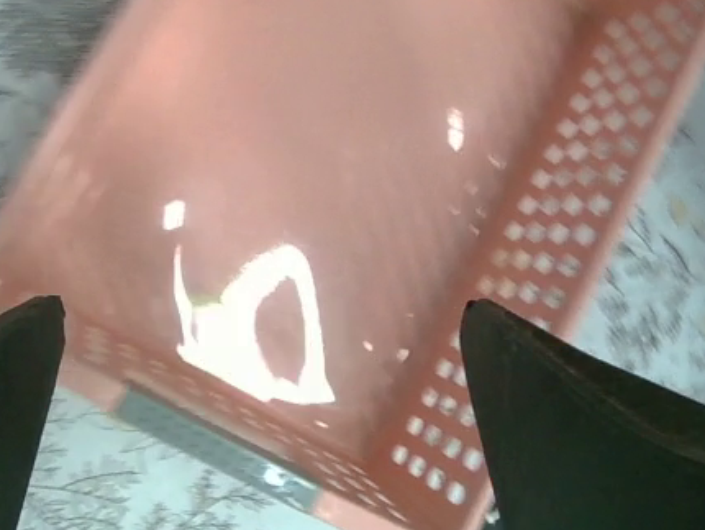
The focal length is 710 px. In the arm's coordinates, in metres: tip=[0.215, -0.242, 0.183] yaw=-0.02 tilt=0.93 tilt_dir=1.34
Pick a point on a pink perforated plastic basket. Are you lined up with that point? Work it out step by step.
Pink perforated plastic basket: pixel (350, 150)
Going straight down, the gripper lands at: (165, 274)
Offset right in the picture ~ 0.088 m
Offset up in the picture ~ 0.059 m
Picture right, in the arm's axes = (cos(yaw), sin(yaw)) = (cos(-0.02), sin(-0.02)) = (1.000, -0.020)
Picture up, in the arm's axes = (-sin(yaw), cos(yaw)) = (0.020, 1.000)
Move = offset right * picture right + offset up * picture up = 0.088 * (1.000, -0.020) + 0.059 * (0.020, 1.000) = (0.089, 0.057) m
Target = tip + move = (0.215, -0.242) + (0.089, 0.057) = (0.304, -0.185) m
Length of the move = sqrt(0.089**2 + 0.057**2) = 0.106 m
Lined up (within 0.02 m)? 0.106 >= 0.02, so no
